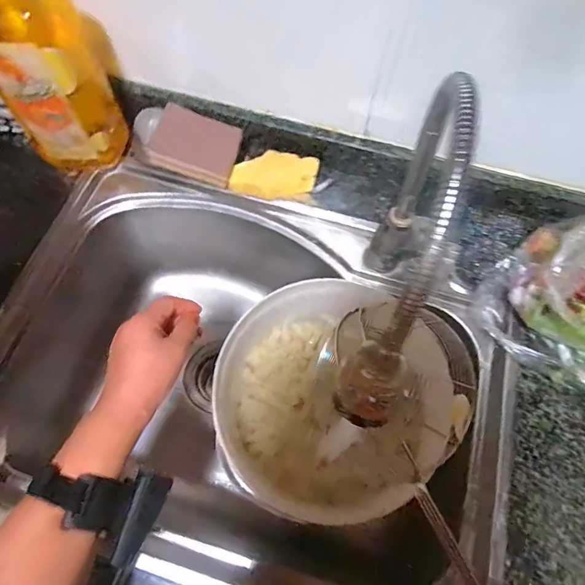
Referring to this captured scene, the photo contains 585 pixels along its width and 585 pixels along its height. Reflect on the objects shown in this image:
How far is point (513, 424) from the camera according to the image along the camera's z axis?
43.6 cm

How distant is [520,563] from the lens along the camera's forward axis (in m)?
0.39

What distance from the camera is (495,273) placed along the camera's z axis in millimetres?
475

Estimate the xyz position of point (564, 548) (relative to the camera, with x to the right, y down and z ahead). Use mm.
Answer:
(256, 241, 390)

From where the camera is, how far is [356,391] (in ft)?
0.95

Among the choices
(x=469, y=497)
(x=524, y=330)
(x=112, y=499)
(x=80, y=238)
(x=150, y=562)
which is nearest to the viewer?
(x=112, y=499)

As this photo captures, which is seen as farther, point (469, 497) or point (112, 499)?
point (469, 497)

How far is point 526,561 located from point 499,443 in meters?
0.10

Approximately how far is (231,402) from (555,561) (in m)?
0.36

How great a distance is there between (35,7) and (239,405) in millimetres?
466

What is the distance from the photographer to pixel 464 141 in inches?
8.75

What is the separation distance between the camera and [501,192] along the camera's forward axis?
1.646 ft

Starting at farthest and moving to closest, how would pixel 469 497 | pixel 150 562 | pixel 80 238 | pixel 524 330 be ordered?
pixel 80 238 → pixel 524 330 → pixel 469 497 → pixel 150 562

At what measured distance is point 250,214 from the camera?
543mm

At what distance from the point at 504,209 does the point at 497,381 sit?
0.668 ft

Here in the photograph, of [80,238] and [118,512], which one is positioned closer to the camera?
[118,512]

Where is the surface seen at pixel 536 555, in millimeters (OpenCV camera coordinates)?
(229, 246, 389)

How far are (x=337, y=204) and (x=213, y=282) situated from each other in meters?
0.26

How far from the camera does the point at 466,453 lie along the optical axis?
0.45 metres

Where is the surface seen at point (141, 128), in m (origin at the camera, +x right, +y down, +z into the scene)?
(-0.198, -0.216, 0.545)

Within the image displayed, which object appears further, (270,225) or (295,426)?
(270,225)

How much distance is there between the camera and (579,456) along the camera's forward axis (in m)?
0.42

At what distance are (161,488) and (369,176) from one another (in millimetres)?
428
